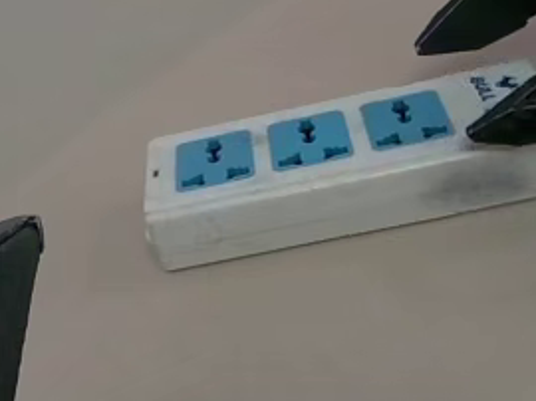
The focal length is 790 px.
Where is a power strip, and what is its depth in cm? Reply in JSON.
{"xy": [384, 157], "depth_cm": 29.4}
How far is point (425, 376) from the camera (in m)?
0.256
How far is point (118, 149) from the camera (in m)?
0.389
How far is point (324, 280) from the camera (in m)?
0.297
